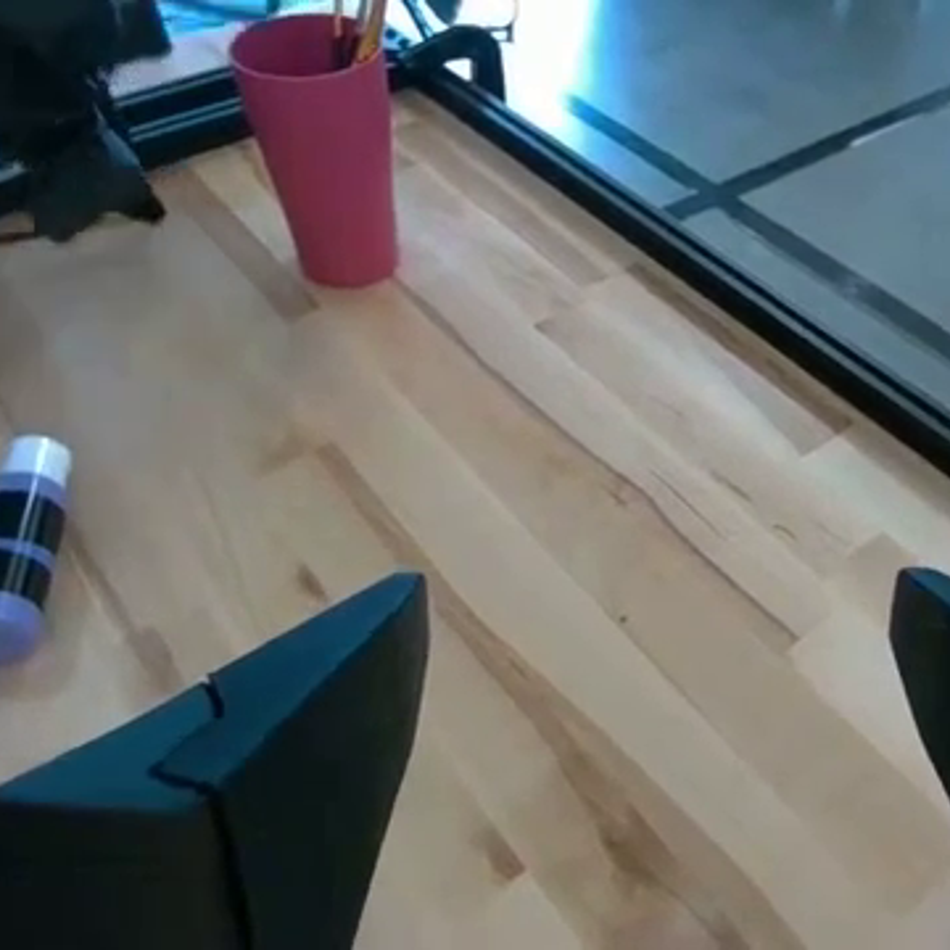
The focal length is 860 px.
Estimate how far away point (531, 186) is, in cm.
58.1
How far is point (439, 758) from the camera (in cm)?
32.5
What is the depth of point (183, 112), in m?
0.61
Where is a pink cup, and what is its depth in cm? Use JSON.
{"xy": [320, 106], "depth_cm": 41.6}
